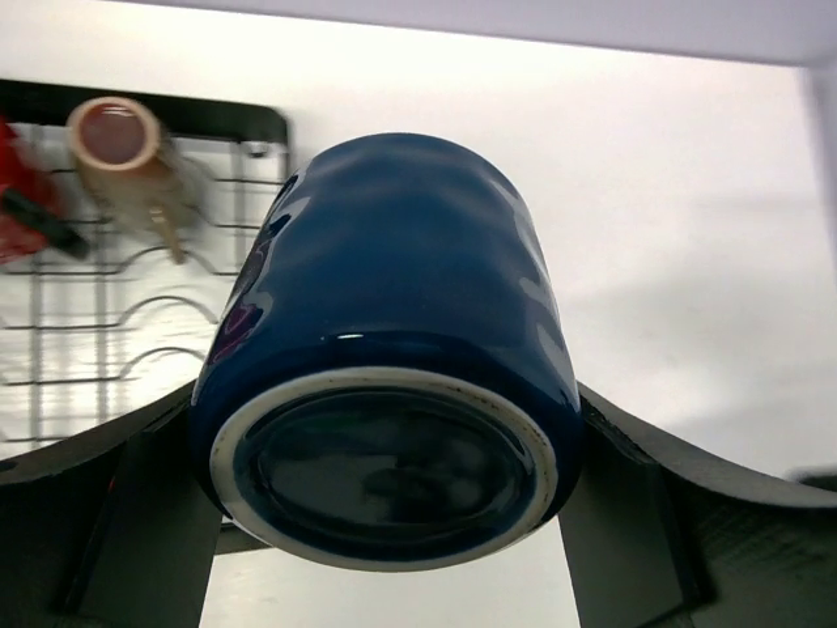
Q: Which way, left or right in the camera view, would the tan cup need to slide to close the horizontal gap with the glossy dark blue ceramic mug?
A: right
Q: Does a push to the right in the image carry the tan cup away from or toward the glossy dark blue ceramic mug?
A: toward
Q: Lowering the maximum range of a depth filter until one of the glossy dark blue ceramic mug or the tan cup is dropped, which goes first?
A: the tan cup
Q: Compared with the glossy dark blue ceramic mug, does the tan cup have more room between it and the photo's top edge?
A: no
